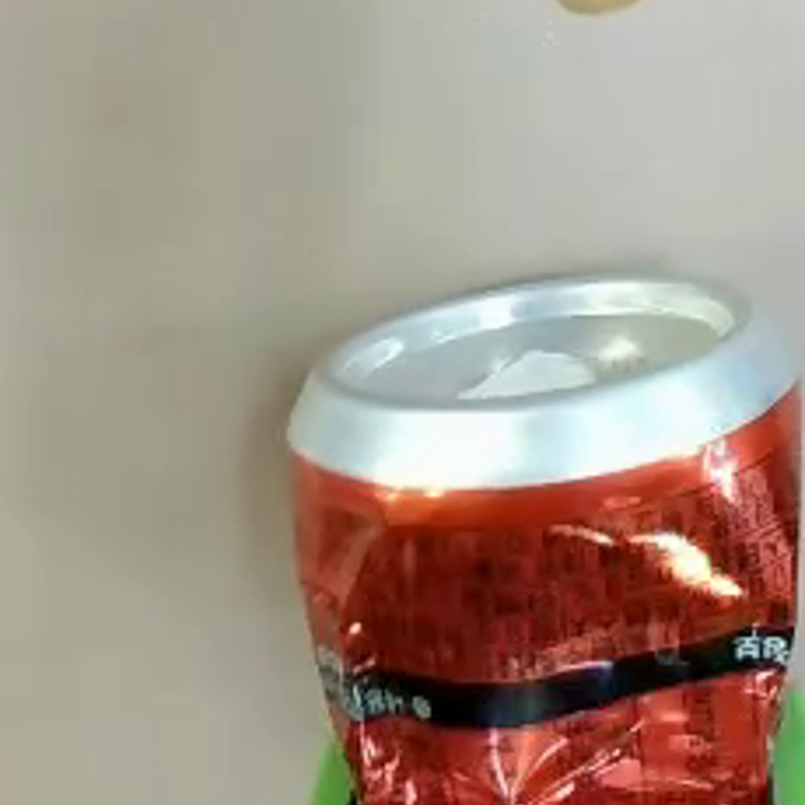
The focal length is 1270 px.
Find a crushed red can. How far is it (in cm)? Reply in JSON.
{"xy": [544, 474], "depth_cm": 11.2}
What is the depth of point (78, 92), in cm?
13.7
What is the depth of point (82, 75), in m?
0.14
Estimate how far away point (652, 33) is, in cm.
14.2
